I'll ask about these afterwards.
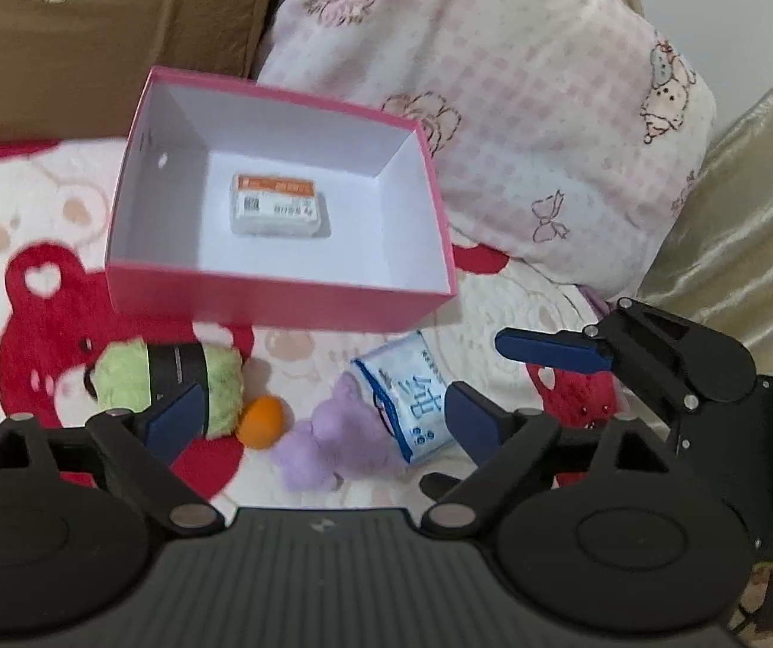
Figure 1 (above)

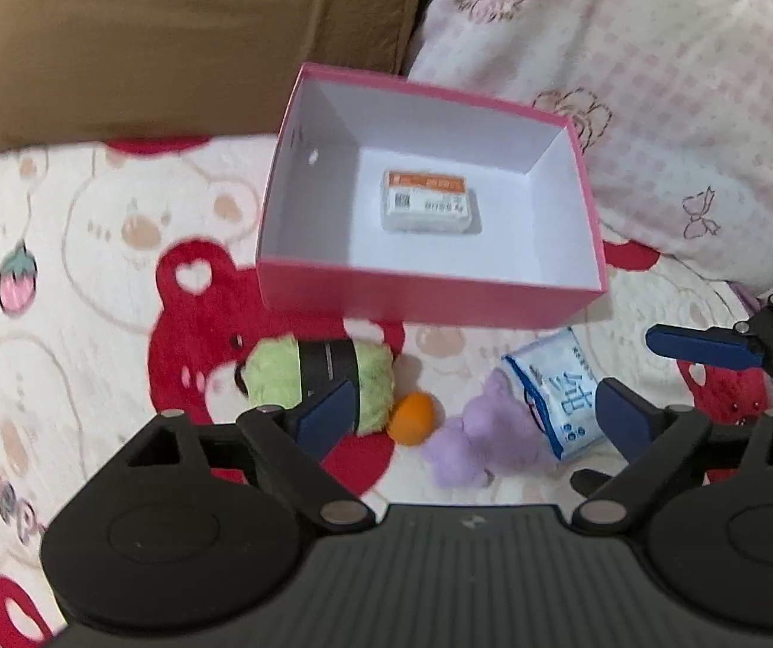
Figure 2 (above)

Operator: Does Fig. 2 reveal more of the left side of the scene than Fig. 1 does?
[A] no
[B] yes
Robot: [B]
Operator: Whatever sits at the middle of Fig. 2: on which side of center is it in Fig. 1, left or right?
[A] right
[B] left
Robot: [B]
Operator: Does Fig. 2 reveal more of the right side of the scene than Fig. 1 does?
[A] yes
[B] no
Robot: [B]
